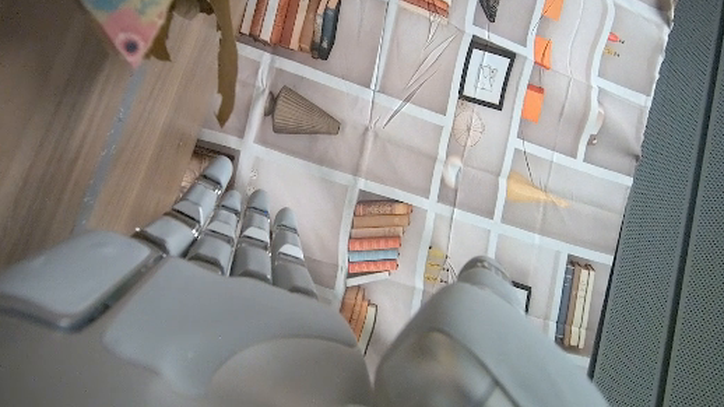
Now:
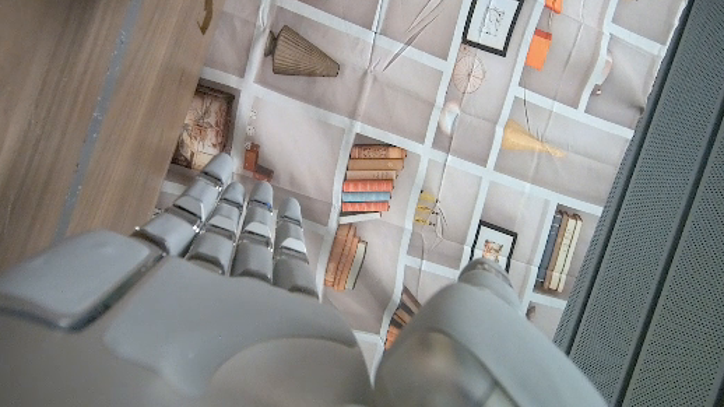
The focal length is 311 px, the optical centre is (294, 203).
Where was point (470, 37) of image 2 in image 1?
[466, 92]
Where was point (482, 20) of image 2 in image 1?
[477, 76]
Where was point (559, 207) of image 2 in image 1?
[571, 258]
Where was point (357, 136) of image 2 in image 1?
[361, 193]
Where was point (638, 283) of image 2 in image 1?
[648, 326]
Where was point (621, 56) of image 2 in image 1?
[611, 108]
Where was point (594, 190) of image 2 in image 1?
[603, 239]
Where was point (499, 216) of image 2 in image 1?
[511, 270]
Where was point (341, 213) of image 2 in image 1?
[348, 274]
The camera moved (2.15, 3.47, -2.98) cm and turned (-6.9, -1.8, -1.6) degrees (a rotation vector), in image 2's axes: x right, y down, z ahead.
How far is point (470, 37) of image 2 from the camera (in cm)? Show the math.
Same point in image 1: (466, 92)
Lens distortion: small, but non-square pixels can throw off triangulation
Estimated depth: about 58.5 cm
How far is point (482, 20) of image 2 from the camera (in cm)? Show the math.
Same point in image 1: (477, 76)
Lens distortion: small, but non-square pixels can throw off triangulation
Estimated depth: about 58.4 cm
